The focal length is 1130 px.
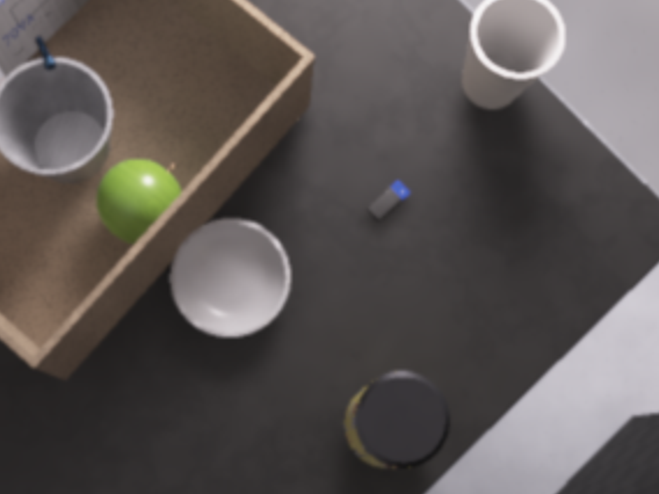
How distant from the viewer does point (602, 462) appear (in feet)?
4.715

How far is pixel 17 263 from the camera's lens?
2.975 ft

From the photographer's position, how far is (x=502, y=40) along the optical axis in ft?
3.051

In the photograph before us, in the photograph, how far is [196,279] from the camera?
90.8cm

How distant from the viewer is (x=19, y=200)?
0.916 m

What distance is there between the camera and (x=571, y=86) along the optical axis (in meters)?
1.557

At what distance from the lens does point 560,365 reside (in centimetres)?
153.6
